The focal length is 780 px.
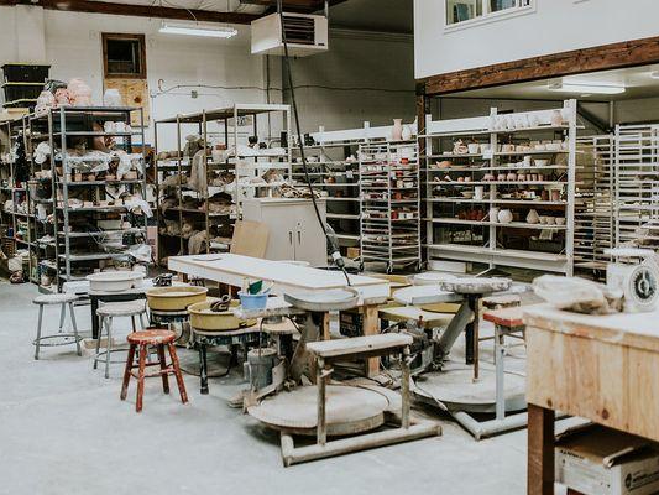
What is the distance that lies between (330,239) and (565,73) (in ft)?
20.1

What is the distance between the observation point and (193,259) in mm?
7342

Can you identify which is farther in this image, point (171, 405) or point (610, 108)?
point (610, 108)

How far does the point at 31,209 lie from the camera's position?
35.7ft

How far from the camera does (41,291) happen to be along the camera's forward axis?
1041cm

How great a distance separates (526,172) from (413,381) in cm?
595

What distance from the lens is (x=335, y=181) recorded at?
13844 millimetres

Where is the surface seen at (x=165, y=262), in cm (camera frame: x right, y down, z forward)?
(-273, 26, 1291)

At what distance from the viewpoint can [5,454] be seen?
4557 millimetres

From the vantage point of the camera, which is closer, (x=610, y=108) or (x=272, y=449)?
(x=272, y=449)

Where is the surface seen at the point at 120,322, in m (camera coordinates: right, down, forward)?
(-2.29, 0.82, 8.55)

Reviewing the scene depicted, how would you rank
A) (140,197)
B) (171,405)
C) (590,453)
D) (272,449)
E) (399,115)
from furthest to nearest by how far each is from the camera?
(399,115) → (140,197) → (171,405) → (272,449) → (590,453)

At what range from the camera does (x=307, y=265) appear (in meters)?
7.16

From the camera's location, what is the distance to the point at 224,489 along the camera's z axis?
13.0ft

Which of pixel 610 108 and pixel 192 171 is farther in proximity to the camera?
pixel 610 108

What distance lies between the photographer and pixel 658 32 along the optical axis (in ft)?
27.4

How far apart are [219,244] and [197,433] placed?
6.36 m

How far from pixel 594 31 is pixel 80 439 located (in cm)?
733

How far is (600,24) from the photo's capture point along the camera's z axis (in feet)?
29.5

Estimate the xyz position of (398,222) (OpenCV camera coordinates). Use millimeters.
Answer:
(1097, -402, 12283)

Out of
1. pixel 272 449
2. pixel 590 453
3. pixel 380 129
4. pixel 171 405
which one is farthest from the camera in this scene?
pixel 380 129

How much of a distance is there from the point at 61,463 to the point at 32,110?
28.6 feet

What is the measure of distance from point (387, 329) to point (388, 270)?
5917 mm
